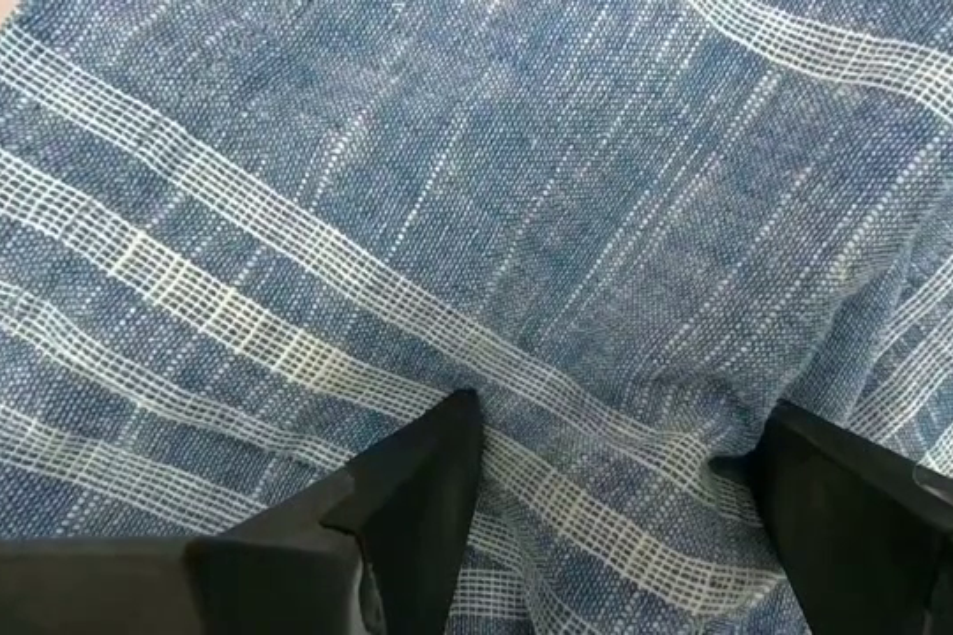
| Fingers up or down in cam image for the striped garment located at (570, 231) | up |
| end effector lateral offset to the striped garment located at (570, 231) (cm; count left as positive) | 0.8 |
